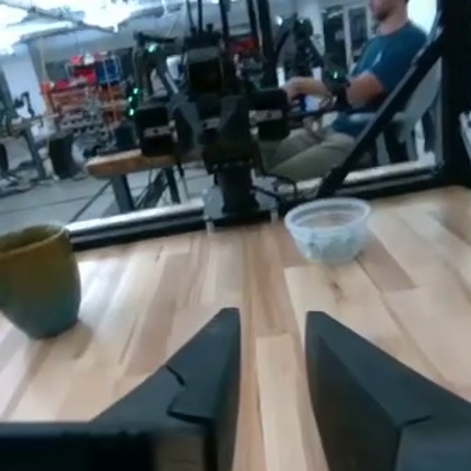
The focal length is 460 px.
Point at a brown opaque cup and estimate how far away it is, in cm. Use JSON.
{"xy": [27, 258], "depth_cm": 47.6}
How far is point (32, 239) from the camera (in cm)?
53.7
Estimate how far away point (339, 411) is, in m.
0.078
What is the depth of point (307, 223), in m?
0.610
